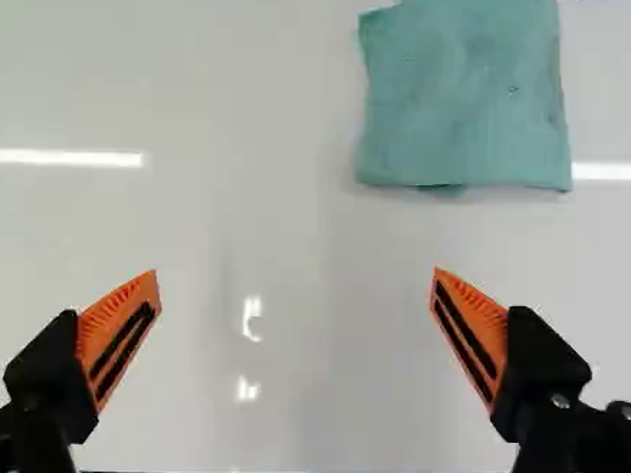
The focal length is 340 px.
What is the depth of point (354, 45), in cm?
36.8
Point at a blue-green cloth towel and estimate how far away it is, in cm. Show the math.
Location: (464, 99)
Edges: (368, 78), (559, 83)
Apparent size = √((559 - 368)² + (83 - 78)²) = 191 px
True size ≈ 18.4 cm
Depth = focal length · true size / apparent size = 340 · 18.4 / 191 = 32.8 cm
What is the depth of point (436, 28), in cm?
34.8
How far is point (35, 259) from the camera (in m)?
0.30
